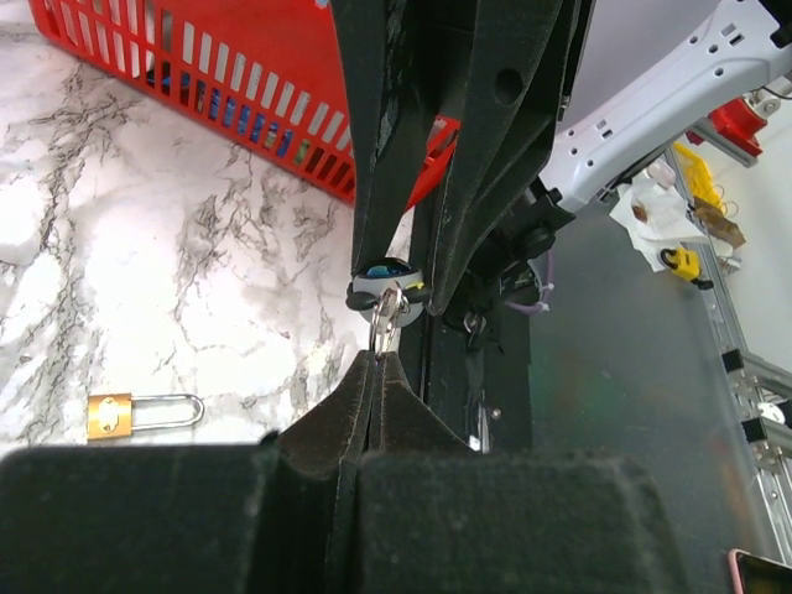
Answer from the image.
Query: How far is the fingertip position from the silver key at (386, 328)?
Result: 1 centimetre
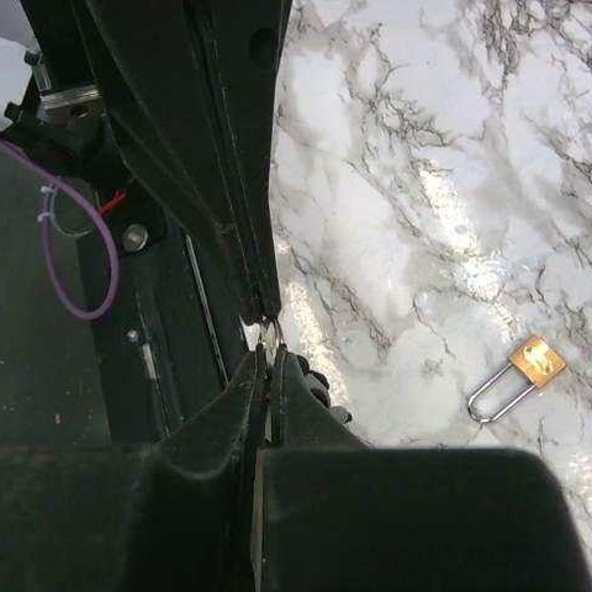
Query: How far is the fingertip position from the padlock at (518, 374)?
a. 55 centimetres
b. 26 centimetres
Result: b
